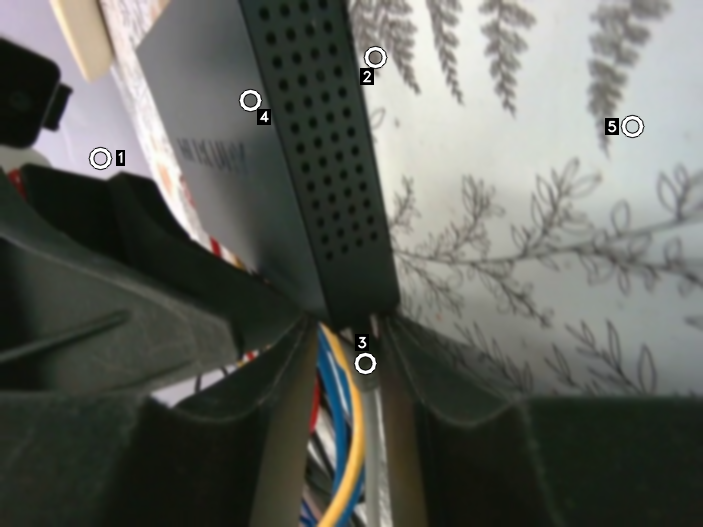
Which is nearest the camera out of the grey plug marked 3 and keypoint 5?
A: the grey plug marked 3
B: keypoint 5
B

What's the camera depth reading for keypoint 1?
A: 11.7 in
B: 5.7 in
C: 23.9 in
C

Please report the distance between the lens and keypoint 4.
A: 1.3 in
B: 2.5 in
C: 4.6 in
C

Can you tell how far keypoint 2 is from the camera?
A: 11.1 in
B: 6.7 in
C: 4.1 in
C

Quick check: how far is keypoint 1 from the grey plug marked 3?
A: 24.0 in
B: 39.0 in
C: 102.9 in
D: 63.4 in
A

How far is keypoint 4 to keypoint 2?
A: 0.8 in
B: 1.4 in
B

